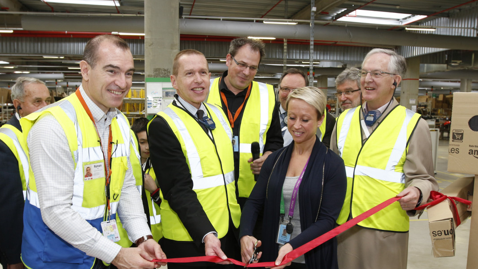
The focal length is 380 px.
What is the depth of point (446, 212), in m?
1.65
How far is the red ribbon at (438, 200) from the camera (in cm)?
179.3
